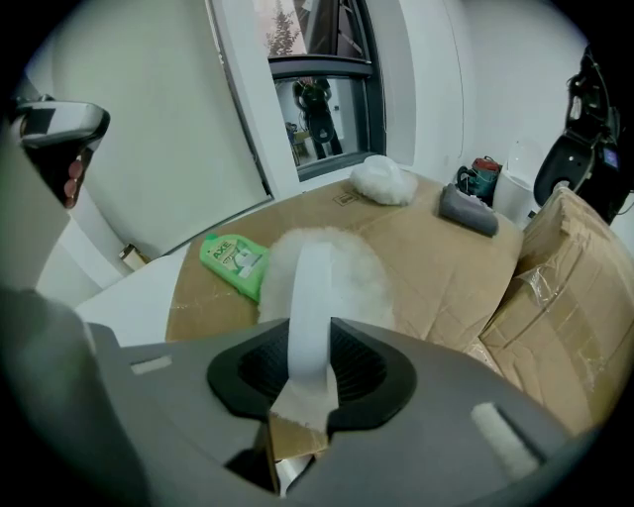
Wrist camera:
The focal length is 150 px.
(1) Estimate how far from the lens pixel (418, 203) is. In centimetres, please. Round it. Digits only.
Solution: 30
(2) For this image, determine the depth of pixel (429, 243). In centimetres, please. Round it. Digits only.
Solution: 22
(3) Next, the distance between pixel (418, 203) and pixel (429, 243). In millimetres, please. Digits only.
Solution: 129
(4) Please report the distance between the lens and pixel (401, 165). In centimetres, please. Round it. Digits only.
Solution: 82
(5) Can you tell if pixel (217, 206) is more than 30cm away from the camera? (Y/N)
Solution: Y.
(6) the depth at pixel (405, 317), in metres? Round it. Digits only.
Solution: 0.16
